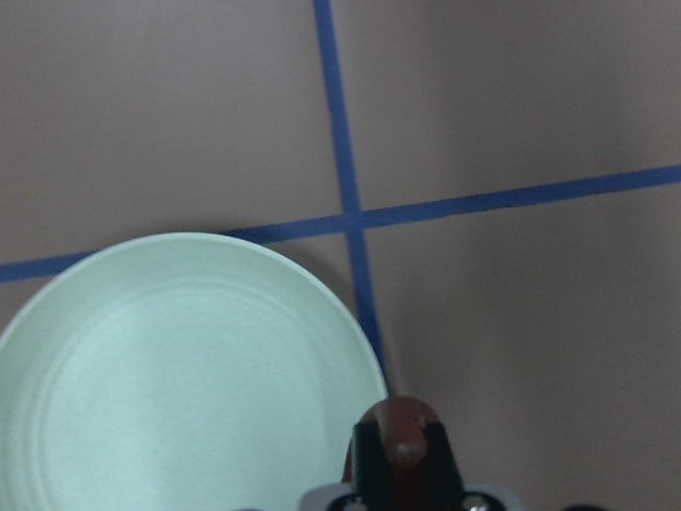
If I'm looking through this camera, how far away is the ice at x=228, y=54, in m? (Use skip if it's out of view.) skip
